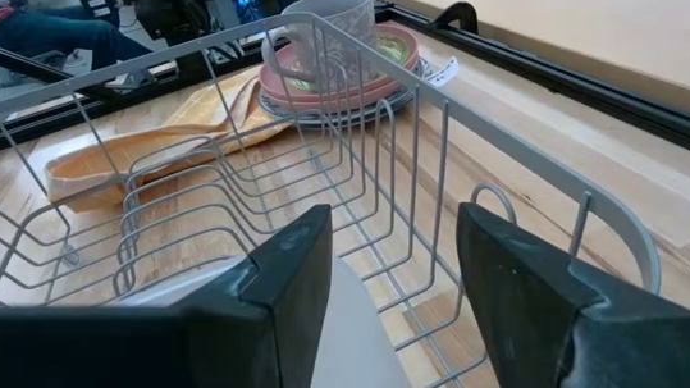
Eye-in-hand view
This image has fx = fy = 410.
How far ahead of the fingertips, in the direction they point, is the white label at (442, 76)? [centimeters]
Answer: Estimated 38.0 centimeters.
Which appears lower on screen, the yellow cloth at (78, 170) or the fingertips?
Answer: In the image, the fingertips appear lower than the yellow cloth at (78, 170).
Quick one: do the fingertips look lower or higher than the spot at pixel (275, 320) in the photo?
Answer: In the photo, the fingertips appear higher than the spot at pixel (275, 320).
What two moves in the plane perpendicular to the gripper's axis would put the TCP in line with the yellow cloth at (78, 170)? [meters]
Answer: You'd move 0.276 meters to the left and 0.095 meters down.
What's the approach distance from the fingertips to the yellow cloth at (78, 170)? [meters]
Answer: Around 0.268 meters forward.
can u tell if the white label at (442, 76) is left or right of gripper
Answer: Confirmed: right.
